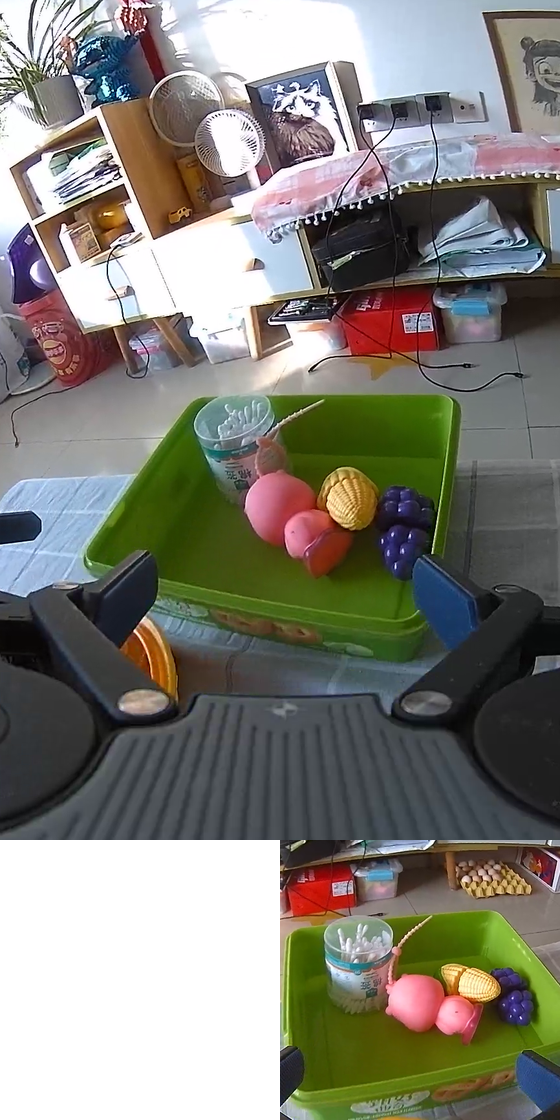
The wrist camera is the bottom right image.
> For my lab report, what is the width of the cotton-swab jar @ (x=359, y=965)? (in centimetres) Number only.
6.1
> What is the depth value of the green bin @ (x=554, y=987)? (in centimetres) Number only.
30.3
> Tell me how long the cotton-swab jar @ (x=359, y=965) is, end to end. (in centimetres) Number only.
9.8
